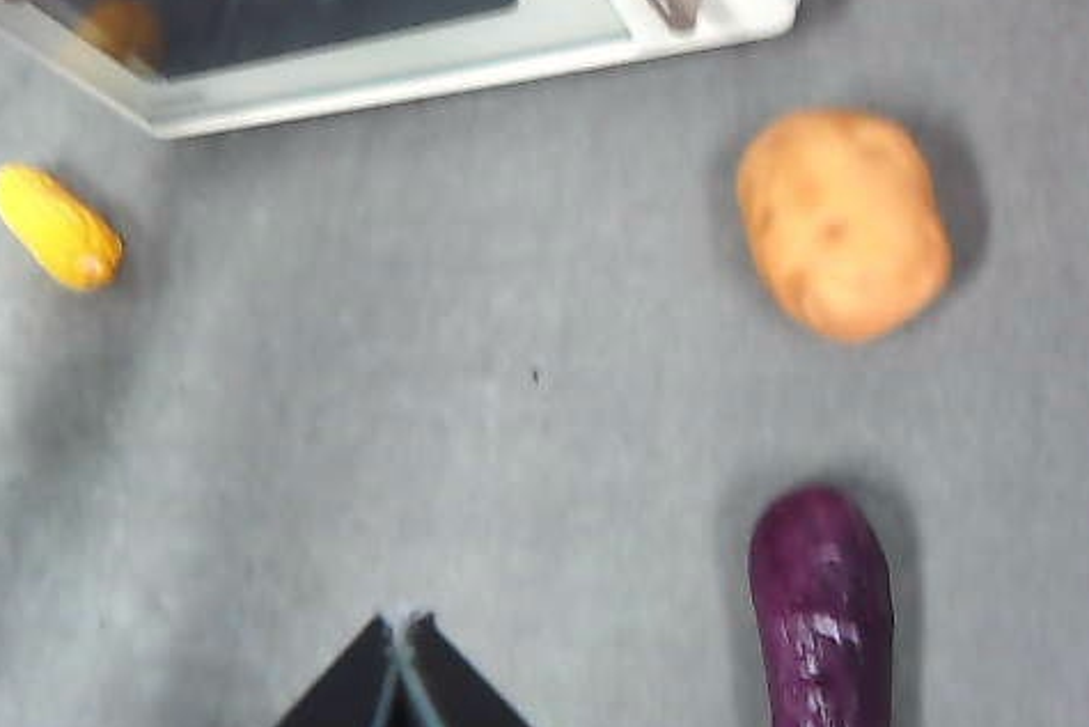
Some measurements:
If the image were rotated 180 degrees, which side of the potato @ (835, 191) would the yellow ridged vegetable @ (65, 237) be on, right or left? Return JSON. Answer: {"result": "right"}
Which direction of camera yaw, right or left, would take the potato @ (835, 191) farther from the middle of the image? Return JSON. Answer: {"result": "left"}
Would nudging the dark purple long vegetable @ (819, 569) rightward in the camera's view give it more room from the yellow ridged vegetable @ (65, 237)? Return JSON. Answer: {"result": "yes"}
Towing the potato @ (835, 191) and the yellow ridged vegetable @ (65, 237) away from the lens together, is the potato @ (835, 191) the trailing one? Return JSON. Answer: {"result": "yes"}
